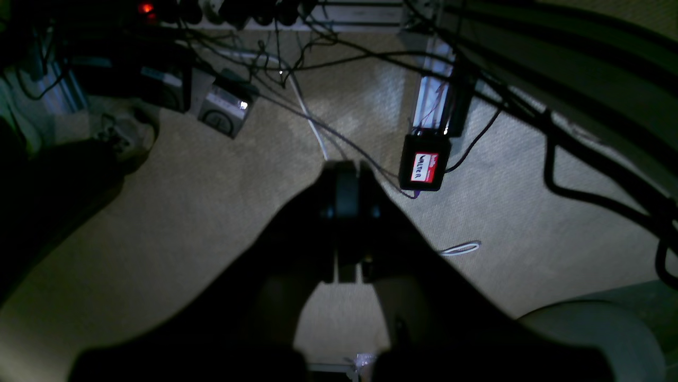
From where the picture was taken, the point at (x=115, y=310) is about 1177 millimeters away.
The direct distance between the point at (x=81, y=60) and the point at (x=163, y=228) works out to 506 millimeters.
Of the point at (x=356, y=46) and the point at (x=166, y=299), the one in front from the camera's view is the point at (x=356, y=46).
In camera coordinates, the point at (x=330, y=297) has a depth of 1034 millimeters.
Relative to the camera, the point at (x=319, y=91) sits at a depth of 677 millimeters.
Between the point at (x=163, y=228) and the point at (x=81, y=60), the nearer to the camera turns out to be the point at (x=81, y=60).
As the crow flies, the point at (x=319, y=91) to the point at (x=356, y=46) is 130 millimeters.
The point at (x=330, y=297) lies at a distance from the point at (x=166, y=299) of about 652 millimeters.
